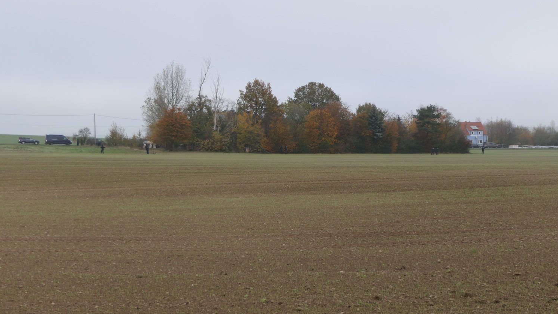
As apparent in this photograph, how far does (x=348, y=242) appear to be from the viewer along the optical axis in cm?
1007

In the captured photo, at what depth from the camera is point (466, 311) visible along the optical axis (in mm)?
5907

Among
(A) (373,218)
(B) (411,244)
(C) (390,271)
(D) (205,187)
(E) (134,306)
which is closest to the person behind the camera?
(E) (134,306)

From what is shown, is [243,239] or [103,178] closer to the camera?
[243,239]

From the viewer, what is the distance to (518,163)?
3880cm

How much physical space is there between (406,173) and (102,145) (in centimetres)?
5012

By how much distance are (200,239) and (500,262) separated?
22.4ft

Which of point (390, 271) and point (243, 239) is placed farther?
point (243, 239)

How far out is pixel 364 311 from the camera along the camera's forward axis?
591 centimetres

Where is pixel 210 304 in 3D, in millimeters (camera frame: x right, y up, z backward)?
(-1029, -2233, -6153)

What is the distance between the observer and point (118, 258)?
28.2ft

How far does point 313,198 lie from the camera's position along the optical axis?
18074 millimetres

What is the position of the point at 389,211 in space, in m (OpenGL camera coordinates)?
(3.96, -1.96, -14.59)

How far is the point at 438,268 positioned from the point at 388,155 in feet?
214

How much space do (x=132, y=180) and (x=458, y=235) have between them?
18.7 m

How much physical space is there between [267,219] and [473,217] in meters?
6.74

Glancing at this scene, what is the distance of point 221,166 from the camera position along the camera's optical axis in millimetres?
33847

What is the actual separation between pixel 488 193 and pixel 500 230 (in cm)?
798

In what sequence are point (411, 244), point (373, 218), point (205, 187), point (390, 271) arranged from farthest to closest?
point (205, 187)
point (373, 218)
point (411, 244)
point (390, 271)

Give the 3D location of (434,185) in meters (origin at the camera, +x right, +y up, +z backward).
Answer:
(8.32, -1.53, -21.61)

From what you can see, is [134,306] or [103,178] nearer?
[134,306]

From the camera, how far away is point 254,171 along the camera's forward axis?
2951cm

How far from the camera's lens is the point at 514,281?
7033mm
